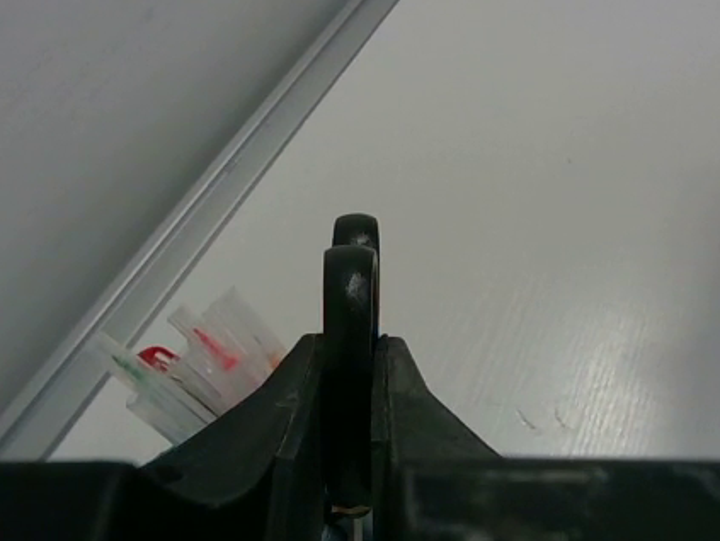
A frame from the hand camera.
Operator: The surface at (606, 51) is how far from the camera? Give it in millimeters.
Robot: 477 millimeters.
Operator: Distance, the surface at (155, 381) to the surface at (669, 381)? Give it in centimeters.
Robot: 24.9 centimeters.
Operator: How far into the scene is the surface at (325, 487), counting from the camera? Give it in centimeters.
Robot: 12.5 centimeters.
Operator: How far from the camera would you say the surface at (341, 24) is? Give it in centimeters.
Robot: 55.5 centimeters.
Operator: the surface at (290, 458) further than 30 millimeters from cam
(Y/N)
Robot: Y.
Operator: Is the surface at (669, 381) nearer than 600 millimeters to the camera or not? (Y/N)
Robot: Y.
